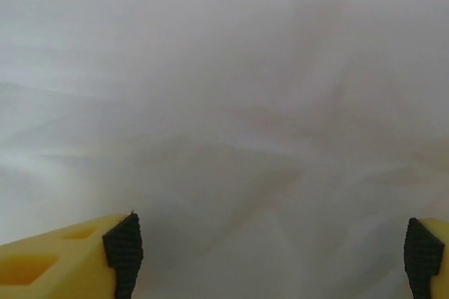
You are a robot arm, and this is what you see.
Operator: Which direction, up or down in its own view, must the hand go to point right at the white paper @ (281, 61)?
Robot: up
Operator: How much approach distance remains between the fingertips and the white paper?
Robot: 1.1 in
